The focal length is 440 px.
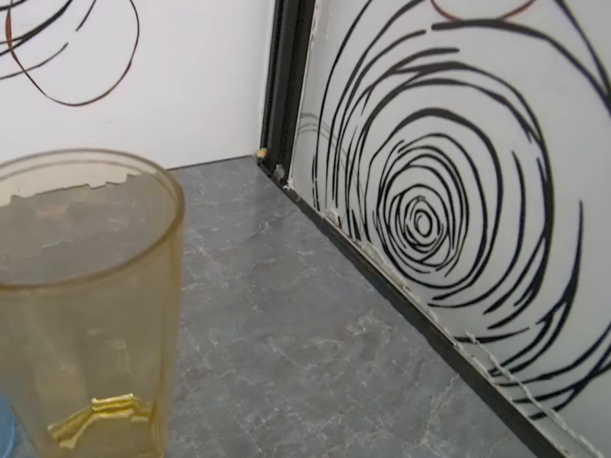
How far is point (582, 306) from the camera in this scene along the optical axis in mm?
307

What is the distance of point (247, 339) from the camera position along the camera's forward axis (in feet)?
0.941

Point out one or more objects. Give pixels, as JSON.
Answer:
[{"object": "orange glass", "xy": [63, 324]}]

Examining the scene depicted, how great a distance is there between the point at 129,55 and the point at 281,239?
232mm

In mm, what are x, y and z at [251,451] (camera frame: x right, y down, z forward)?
(-28, 109, 224)

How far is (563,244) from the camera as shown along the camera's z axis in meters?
0.311

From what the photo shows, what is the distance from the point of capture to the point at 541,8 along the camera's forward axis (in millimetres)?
306

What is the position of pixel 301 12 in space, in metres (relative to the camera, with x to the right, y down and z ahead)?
(-0.011, -0.199, 0.481)

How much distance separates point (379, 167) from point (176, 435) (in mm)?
291

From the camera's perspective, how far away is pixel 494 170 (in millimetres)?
342

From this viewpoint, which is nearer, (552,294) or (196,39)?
(552,294)

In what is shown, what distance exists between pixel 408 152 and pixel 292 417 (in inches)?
9.27

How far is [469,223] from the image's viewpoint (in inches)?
14.30

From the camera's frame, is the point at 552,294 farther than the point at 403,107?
No

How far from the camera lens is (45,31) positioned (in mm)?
377

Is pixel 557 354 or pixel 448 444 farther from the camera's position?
pixel 557 354

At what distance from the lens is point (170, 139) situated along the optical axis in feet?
1.593

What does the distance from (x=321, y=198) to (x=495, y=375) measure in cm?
23.6
